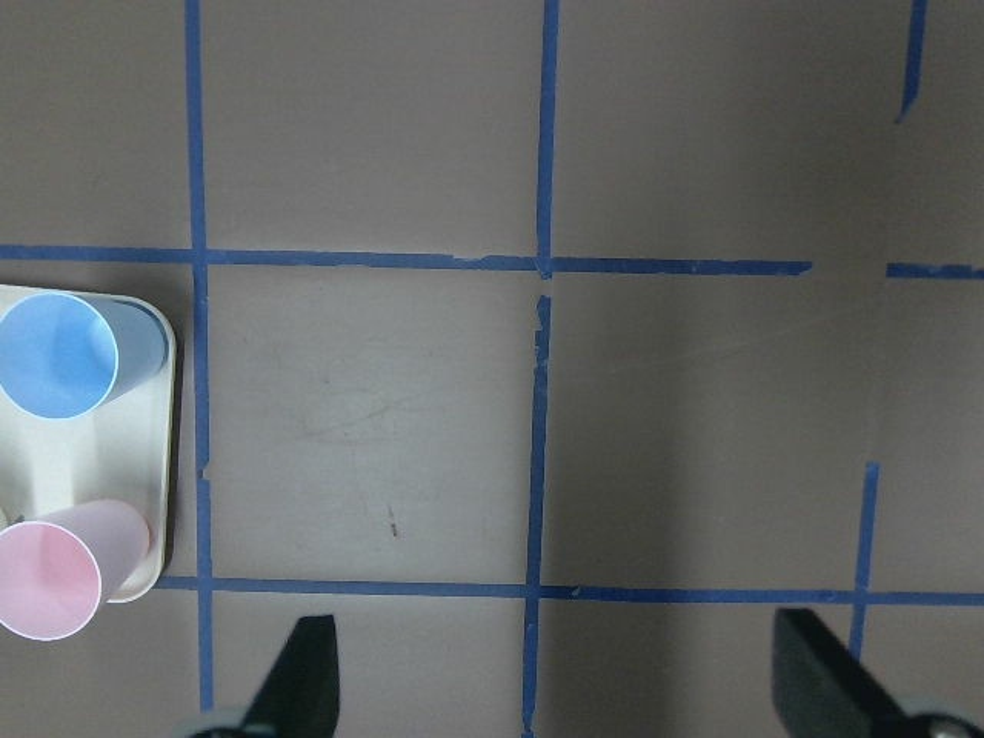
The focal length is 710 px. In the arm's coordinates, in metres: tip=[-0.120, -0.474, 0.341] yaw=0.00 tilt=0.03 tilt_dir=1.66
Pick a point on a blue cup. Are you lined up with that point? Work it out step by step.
Blue cup: at (73, 352)
Going straight down, the gripper lands at: (519, 412)
Error right in the image ≈ -0.301 m
Error up in the image ≈ 0.051 m
Image right, in the arm's axes = (cos(yaw), sin(yaw)) = (cos(0.00), sin(0.00)) = (1.000, 0.000)
Image up, in the arm's axes = (-sin(yaw), cos(yaw)) = (0.000, 1.000)
Move = error right × image right + error up × image up = -0.301 × (1.000, 0.000) + 0.051 × (0.000, 1.000) = (-0.301, 0.051) m
Goal = tip + move = (-0.120, -0.474) + (-0.301, 0.051) = (-0.421, -0.423) m
Distance to move = √((-0.301)² + 0.051²) = 0.305 m
Lined up (within 0.02 m)? 0.305 ≥ 0.02, so no
